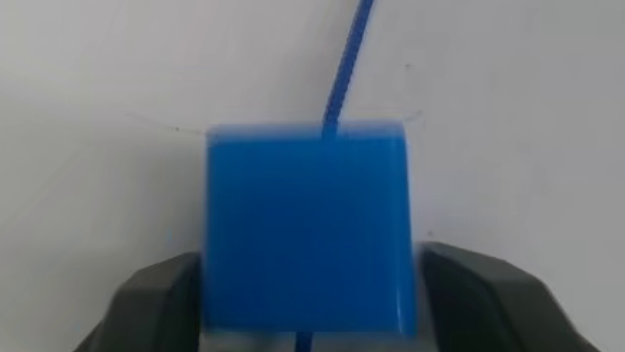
Set the gripper width for the small blue plastic cube block at (308, 253): how wide is it? Give it in cm.
Answer: 3.0
Depth estimate for the small blue plastic cube block at (308, 253), please. Give it in cm.
Answer: 8.4
